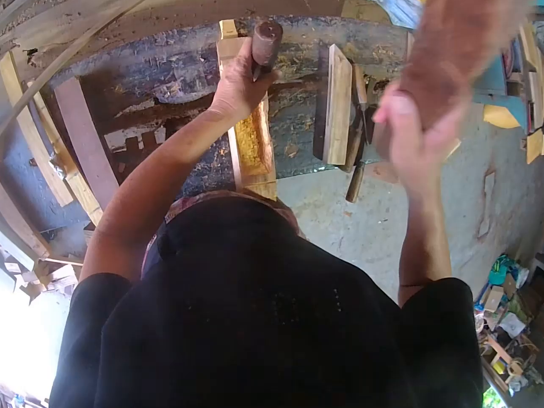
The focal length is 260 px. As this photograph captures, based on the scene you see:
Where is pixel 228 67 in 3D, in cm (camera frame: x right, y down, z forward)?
(-5.4, -18.3, 31.2)

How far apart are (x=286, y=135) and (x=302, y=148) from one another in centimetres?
4.9

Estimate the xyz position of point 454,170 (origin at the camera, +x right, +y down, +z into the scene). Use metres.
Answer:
(1.403, -0.266, 1.635)

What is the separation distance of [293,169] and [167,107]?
399mm

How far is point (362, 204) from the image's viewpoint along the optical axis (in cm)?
148.6

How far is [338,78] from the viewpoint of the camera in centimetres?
53.5

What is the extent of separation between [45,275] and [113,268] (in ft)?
5.137

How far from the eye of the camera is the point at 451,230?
71.86 inches

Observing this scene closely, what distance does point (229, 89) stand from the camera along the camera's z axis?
1.022 ft

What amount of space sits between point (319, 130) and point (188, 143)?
385 millimetres

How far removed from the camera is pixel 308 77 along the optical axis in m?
0.588

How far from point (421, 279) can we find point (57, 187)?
75.2 cm

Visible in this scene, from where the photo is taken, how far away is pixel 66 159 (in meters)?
0.466

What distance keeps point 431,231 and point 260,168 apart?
37.7 centimetres

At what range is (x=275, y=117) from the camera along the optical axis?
0.570 metres

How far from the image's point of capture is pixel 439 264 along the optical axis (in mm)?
285

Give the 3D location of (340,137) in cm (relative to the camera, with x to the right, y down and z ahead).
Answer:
(16.2, -15.6, 58.3)

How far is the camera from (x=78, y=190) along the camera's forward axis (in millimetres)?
496
